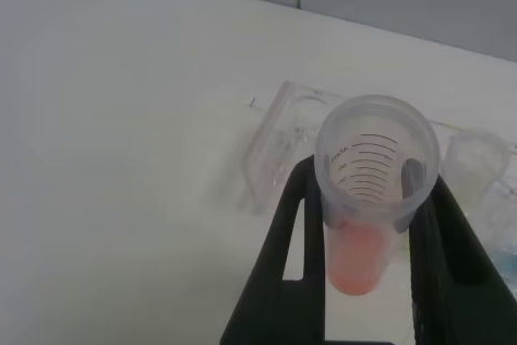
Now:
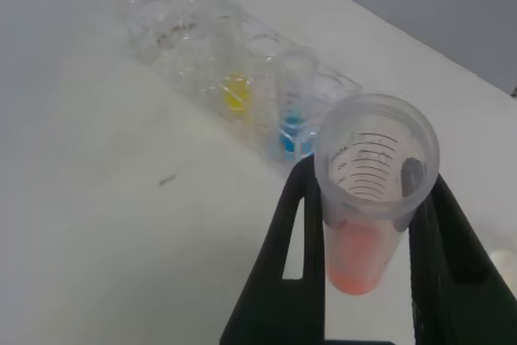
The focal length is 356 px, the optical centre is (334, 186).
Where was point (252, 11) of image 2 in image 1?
[334, 87]
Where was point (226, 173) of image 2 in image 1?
hidden
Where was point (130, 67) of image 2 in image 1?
[239, 221]
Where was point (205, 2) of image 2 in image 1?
[272, 94]
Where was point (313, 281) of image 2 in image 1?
on the gripper
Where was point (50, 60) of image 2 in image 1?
[125, 252]
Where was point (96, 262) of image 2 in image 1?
out of view
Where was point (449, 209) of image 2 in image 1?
on the gripper
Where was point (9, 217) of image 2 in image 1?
out of view
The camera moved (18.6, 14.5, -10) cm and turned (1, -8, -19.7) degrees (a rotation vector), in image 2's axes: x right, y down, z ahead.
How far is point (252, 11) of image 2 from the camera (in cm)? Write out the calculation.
In image 1: (334, 87)
Lens distortion: small
Without the rotation = (334, 87) rotated by (-1, 8, 19.7) degrees = (416, 106)
Disparity in x = 416 - 252 = 164 px
Pixels from centre = 416 - 334 = 82 px
Depth = (focal length · move right - pixels from centre · move ahead) / disparity = (356 · 18.6 - 82 · (-10)) / 164 = (6621.6 - (-820)) / 164 = 7441.6 / 164 = 45.4 cm
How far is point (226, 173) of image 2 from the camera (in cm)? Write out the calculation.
In image 1: hidden, so can't triangulate
Depth ≈ 33.7 cm
